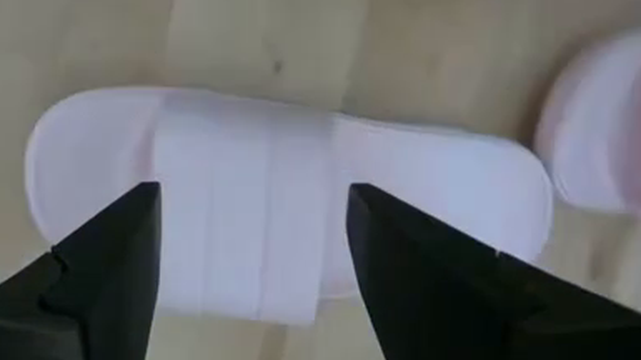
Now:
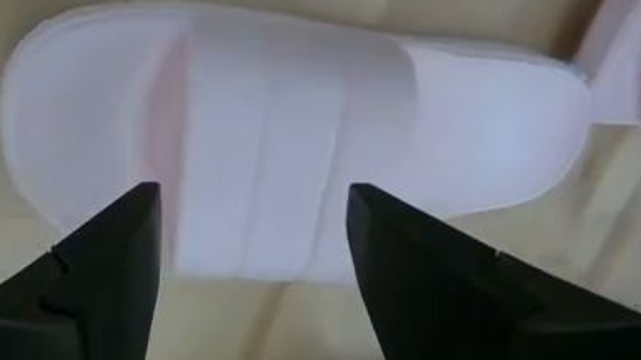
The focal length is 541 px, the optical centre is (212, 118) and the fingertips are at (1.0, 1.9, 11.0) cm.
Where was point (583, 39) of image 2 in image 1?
[537, 127]
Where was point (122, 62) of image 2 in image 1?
[117, 127]
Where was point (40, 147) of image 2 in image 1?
[53, 190]
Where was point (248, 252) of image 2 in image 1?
[220, 285]
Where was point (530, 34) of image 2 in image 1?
[489, 122]
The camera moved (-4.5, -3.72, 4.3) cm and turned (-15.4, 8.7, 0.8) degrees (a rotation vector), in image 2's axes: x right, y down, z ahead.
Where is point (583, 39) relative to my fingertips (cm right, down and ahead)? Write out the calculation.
In image 1: (537, 127)
Lens distortion: small
Without the rotation = (537, 127) rotated by (15.4, -8.7, -0.8) degrees = (441, -21)
Shift in x = 441 - 583 = -142 px
Pixels from centre = 441 - 212 = 229 px
Depth = (focal length × move right - pixels from centre × move ahead) / shift = (541 × (-4.5) - 229 × 4.3) / (-142) = (-2434.5 - 984.7) / (-142) = -3419.2 / (-142) = 24.1 cm
Right of the camera ≈ 16.8 cm
Down from the camera ≈ -3.6 cm
Offset = (right, down, depth) - fingertips = (16.8, -3.6, 24.1) - (1.0, 1.9, 11.0) = (15.8, -5.5, 13.1) cm
Would the fingertips close on that exact spot? no
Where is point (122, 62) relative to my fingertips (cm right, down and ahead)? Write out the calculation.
In image 1: (117, 127)
Lens distortion: small
Without the rotation = (117, 127) rotated by (15.4, -8.7, -0.8) degrees = (23, -22)
Shift in x = 23 - 122 = -99 px
Pixels from centre = 23 - 212 = -189 px
Depth = (focal length × move right - pixels from centre × move ahead) / shift = (541 × (-4.5) - (-189) × 4.3) / (-99) = (-2434.5 - (-812.7)) / (-99) = -1621.8 / (-99) = 16.4 cm
Right of the camera = (x - centre x) × depth / focal length = (122 - 212) × 16.4 / 541 = -2.7 cm
Down from the camera = (y - centre y) × depth / focal length = (62 - 118) × 16.4 / 541 = -1.7 cm
Offset = (right, down, depth) - fingertips = (-2.7, -1.7, 16.4) - (1.0, 1.9, 11.0) = (-3.7, -3.6, 5.4) cm
Would the fingertips close on that exact spot? no
